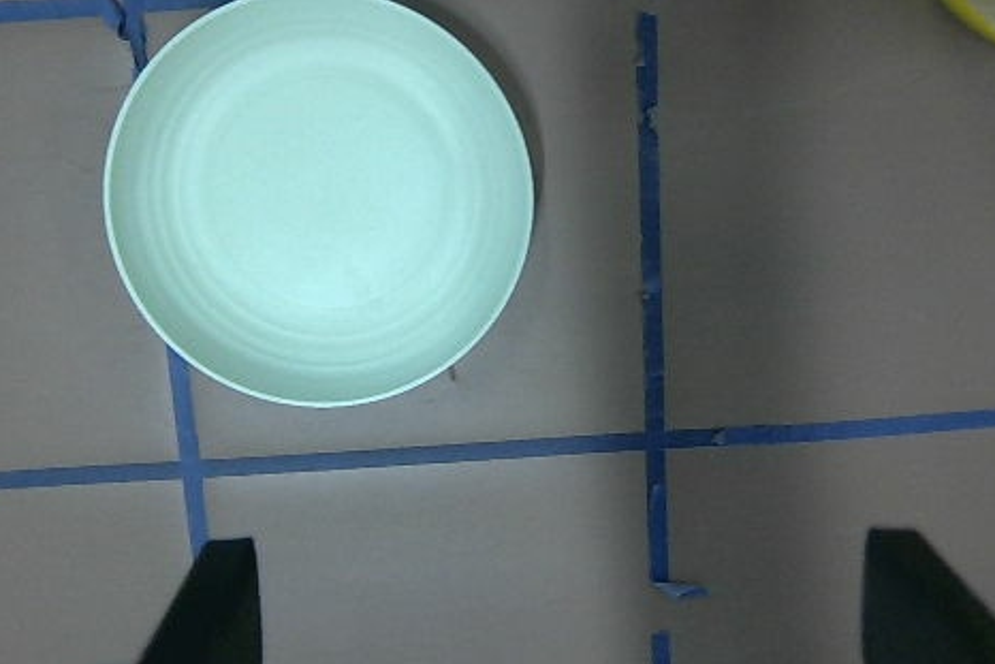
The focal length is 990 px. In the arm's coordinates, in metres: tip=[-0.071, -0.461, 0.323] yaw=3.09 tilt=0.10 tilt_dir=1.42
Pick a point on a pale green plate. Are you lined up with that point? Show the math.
Pale green plate: pixel (317, 193)
Where the gripper would land: (509, 192)
Error right in the image ≈ -0.094 m
Error up in the image ≈ -0.002 m
Image right, in the arm's axes = (cos(yaw), sin(yaw)) = (cos(3.09), sin(3.09)) = (-0.999, 0.052)
Image up, in the arm's axes = (-sin(yaw), cos(yaw)) = (-0.052, -0.999)
Move = error right * image right + error up * image up = -0.094 * (-0.999, 0.052) + (-0.002) * (-0.052, -0.999) = (0.094, -0.003) m
New position = tip + move = (-0.071, -0.461) + (0.094, -0.003) = (0.023, -0.464) m
Distance to move = sqrt(0.094^2 + (-0.003)^2) = 0.094 m
Lined up (within 0.02 m)? 0.094 >= 0.02, so no
